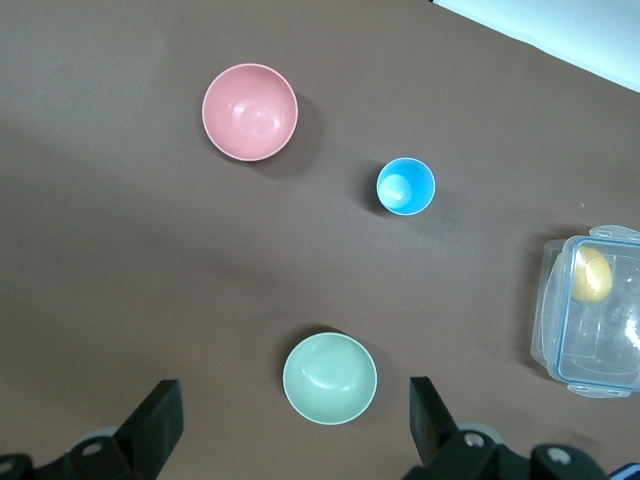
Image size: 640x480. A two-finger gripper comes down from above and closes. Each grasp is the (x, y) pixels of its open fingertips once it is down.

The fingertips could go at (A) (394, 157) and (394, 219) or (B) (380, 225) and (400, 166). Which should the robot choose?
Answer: A

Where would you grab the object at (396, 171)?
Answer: [[416, 156], [417, 218]]

